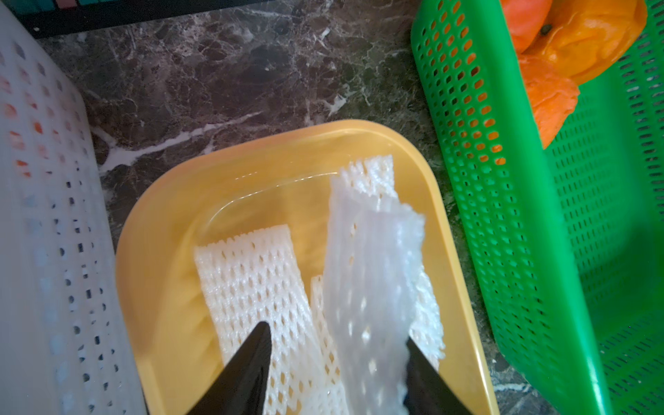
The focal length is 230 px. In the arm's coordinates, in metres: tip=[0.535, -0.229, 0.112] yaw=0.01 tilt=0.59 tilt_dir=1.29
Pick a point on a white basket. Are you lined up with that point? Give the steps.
White basket: at (67, 366)
Spot straight below the gripper: (309, 291)
Error right in the picture: about -0.096 m
Error up in the picture: about -0.007 m
Picture right, in the arm's axes = (cos(yaw), sin(yaw)) = (cos(0.01), sin(0.01)) = (1.000, 0.010)
Picture up, in the arm's axes = (-sin(yaw), cos(yaw)) = (-0.010, 1.000)
Move = error right * picture right + error up * picture up = -0.096 * (1.000, 0.010) + (-0.007) * (-0.010, 1.000) = (-0.096, -0.008) m
New position = tip + move = (0.535, -0.229) + (-0.096, -0.008) = (0.439, -0.237) m
Length of the move = sqrt((-0.096)^2 + (-0.008)^2) = 0.096 m
Lined up (within 0.02 m)? 0.096 >= 0.02, so no
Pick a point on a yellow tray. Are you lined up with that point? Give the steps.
Yellow tray: at (257, 185)
Spot straight below the gripper: (309, 291)
Error right in the picture: about -0.035 m
Error up in the picture: about 0.067 m
Picture right, in the arm's axes = (cos(yaw), sin(yaw)) = (cos(0.01), sin(0.01)) = (1.000, 0.010)
Picture up, in the arm's axes = (-sin(yaw), cos(yaw)) = (-0.010, 1.000)
Move = error right * picture right + error up * picture up = -0.035 * (1.000, 0.010) + 0.067 * (-0.010, 1.000) = (-0.036, 0.067) m
New position = tip + move = (0.535, -0.229) + (-0.036, 0.067) = (0.499, -0.162) m
Length of the move = sqrt((-0.036)^2 + 0.067^2) = 0.076 m
Lined up (within 0.02 m)? 0.076 >= 0.02, so no
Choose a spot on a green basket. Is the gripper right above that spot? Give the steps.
Green basket: at (559, 213)
Spot straight below the gripper: (309, 291)
Error right in the picture: about 0.103 m
Error up in the picture: about 0.045 m
Picture right, in the arm's axes = (cos(yaw), sin(yaw)) = (cos(0.01), sin(0.01)) = (1.000, 0.010)
Picture up, in the arm's axes = (-sin(yaw), cos(yaw)) = (-0.010, 1.000)
Move = error right * picture right + error up * picture up = 0.103 * (1.000, 0.010) + 0.045 * (-0.010, 1.000) = (0.103, 0.046) m
New position = tip + move = (0.535, -0.229) + (0.103, 0.046) = (0.638, -0.183) m
Length of the move = sqrt(0.103^2 + 0.046^2) = 0.113 m
Lined up (within 0.02 m)? 0.113 >= 0.02, so no
